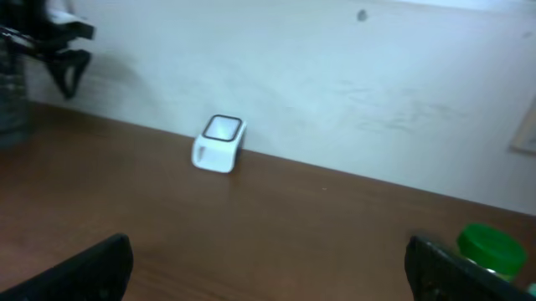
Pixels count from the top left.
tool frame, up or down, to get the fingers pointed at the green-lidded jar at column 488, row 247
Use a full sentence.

In the gripper's own frame, the vertical direction toward the green-lidded jar at column 488, row 247 is down.

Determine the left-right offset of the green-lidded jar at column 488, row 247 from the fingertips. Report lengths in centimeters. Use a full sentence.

The horizontal offset in the image from the tool tip to the green-lidded jar at column 488, row 247 is 28.0 centimeters to the right.

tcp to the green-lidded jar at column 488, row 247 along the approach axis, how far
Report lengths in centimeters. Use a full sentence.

The forward offset of the green-lidded jar at column 488, row 247 from the gripper's fingertips along the gripper's pointing direction is 18.8 centimeters.

